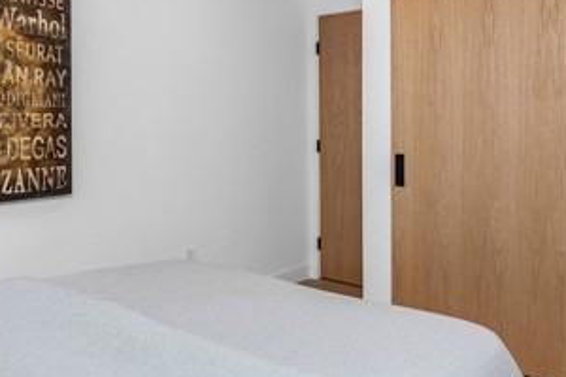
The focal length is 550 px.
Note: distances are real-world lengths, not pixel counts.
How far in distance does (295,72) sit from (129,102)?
154 cm

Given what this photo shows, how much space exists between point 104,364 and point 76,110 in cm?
188

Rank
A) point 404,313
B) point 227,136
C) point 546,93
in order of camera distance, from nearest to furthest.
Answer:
point 404,313
point 546,93
point 227,136

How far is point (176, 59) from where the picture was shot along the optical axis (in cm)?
340

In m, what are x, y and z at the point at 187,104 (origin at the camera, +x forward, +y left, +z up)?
(3.50, 0.59, 0.54)

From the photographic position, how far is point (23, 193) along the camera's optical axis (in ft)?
8.90

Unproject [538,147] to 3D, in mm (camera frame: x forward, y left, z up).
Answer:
(2684, -1276, 208)

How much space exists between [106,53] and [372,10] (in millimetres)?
1547

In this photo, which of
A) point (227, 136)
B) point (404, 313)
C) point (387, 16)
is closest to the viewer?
point (404, 313)

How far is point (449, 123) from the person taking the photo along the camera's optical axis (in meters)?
2.96

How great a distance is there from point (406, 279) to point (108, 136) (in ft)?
6.12

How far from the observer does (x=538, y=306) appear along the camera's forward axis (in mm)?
2782

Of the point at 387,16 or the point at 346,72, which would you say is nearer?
the point at 387,16

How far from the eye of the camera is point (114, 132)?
10.2 feet

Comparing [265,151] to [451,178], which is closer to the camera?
[451,178]

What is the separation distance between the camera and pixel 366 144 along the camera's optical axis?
3.35 m

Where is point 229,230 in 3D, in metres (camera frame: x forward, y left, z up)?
(3.85, 0.35, -0.27)

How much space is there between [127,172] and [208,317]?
1710 mm

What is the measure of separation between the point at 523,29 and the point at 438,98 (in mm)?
571

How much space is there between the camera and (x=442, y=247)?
3.07 metres

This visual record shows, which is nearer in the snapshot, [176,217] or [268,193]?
[176,217]

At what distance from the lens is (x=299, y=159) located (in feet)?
14.4

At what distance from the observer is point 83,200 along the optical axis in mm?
3027
